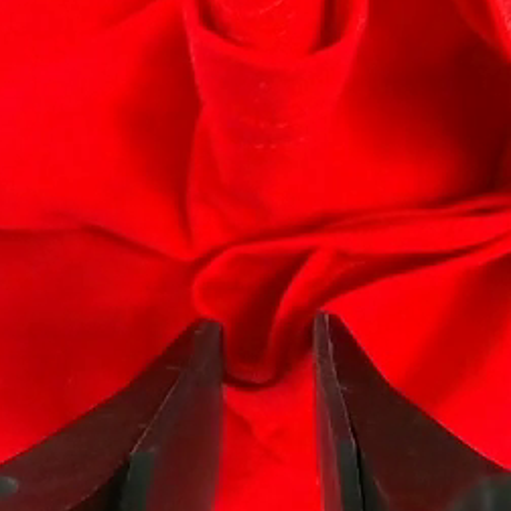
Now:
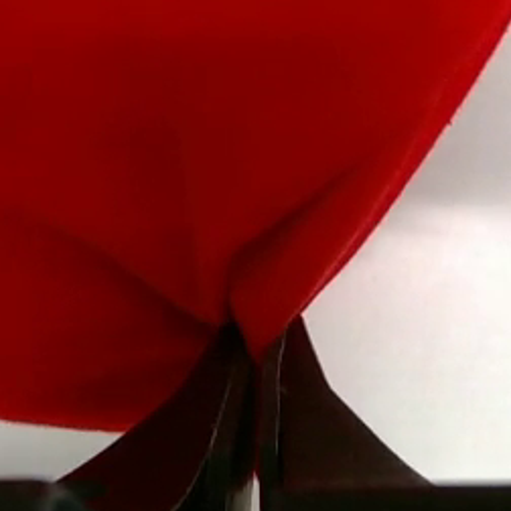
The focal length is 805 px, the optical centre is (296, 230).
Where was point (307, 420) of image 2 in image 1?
on the gripper
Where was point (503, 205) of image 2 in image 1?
out of view
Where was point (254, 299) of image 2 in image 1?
moved
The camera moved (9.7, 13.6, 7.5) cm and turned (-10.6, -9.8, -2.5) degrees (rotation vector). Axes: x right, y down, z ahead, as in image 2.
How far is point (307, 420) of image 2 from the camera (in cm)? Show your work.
Match in image 1: it moves with the camera, so can't triangulate
Depth by eye ≈ 9.3 cm
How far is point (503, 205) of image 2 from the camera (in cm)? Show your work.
Match in image 1: out of view, so can't triangulate
Depth by eye ≈ 17.6 cm
